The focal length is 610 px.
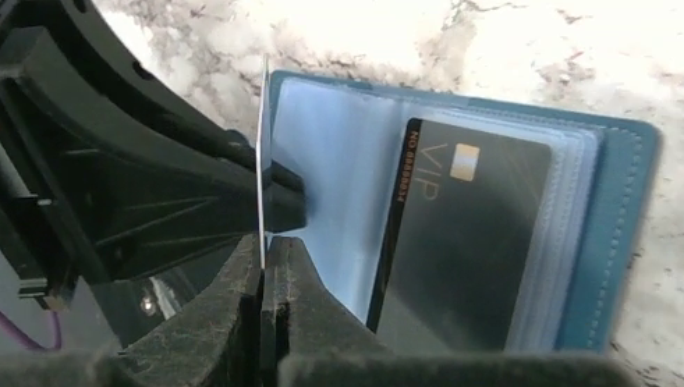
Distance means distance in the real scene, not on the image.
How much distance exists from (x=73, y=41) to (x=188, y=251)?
3.41 inches

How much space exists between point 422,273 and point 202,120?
98mm

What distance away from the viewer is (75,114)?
6.80 inches

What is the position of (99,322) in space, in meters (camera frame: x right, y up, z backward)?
(-0.162, -0.086, -0.394)

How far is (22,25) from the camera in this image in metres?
0.18

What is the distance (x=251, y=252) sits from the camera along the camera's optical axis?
0.13 metres

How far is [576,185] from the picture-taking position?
17.2 cm

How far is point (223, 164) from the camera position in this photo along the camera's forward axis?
214 millimetres

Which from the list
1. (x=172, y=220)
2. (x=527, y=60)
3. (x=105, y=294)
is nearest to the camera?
(x=527, y=60)

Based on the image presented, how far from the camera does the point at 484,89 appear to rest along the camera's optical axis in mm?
204

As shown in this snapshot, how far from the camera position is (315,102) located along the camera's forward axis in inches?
9.63

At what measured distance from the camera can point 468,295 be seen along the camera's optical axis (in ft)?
0.64

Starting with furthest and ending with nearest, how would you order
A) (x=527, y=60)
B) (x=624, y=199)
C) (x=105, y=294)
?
(x=105, y=294), (x=527, y=60), (x=624, y=199)

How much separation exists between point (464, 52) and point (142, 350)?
162mm

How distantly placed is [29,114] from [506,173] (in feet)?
0.47

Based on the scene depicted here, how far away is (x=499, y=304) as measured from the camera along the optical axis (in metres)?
0.19

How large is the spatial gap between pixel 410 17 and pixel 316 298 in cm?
15.1

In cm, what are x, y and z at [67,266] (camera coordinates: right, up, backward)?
(-9.9, -2.6, -21.1)

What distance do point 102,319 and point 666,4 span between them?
360 millimetres

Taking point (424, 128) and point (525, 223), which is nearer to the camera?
point (525, 223)

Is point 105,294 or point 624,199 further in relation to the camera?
point 105,294

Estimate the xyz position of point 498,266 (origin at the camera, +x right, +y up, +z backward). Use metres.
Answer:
(0.047, -0.022, -0.187)

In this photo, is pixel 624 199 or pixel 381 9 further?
pixel 381 9
